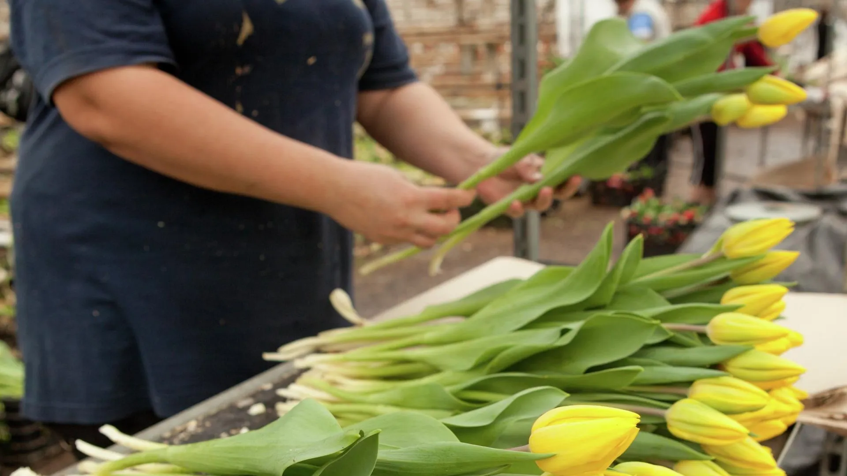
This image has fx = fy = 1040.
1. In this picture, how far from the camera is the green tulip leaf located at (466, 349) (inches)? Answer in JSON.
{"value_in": 43.0}
